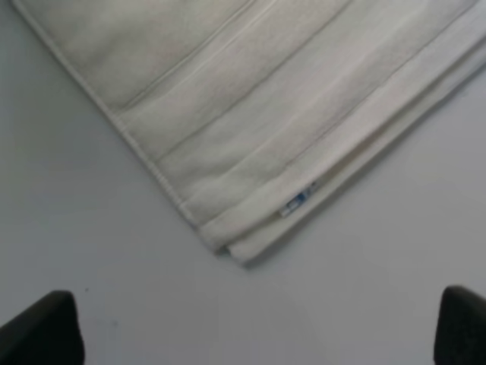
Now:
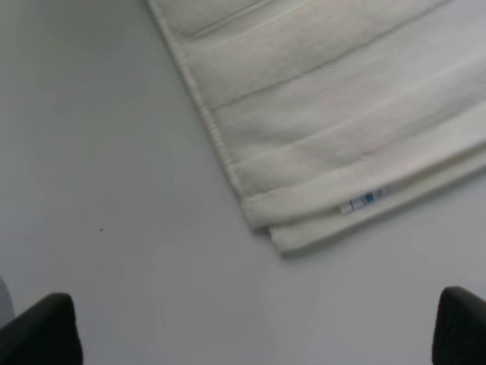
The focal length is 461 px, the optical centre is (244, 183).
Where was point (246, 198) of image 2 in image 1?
[201, 227]
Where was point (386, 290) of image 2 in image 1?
[339, 273]
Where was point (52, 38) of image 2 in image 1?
[13, 136]
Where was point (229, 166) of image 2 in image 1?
[181, 204]
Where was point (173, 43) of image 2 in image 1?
[112, 116]
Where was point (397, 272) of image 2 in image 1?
[343, 256]
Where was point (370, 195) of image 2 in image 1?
[302, 195]
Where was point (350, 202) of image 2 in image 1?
[287, 205]
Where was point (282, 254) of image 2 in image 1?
[244, 265]
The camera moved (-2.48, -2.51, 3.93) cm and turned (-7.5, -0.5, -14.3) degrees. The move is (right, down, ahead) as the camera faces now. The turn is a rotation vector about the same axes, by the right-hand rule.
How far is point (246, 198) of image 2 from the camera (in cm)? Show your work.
In image 1: (201, 227)
Lens distortion: small
Corrected for the turn = (201, 227) rotated by (7.5, 0.5, 14.3) degrees = (203, 156)
Parallax in x = 203 - 246 = -43 px
Pixels from centre = 203 - 244 = -41 px
Depth = (focal length * move right - pixels from centre * move ahead) / parallax = (461 * (-2.48) - (-41) * 3.93) / (-43) = (-1143.28 - (-161.13)) / (-43) = -982.15 / (-43) = 22.8 cm
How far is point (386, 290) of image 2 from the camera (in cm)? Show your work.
In image 1: (339, 273)
Lens distortion: small
Corrected for the turn = (339, 273) rotated by (7.5, 0.5, 14.3) degrees = (324, 233)
Parallax in x = 324 - 386 = -62 px
Pixels from centre = 324 - 244 = 80 px
Depth = (focal length * move right - pixels from centre * move ahead) / parallax = (461 * (-2.48) - 80 * 3.93) / (-62) = (-1143.28 - 314.4) / (-62) = -1457.68 / (-62) = 23.5 cm
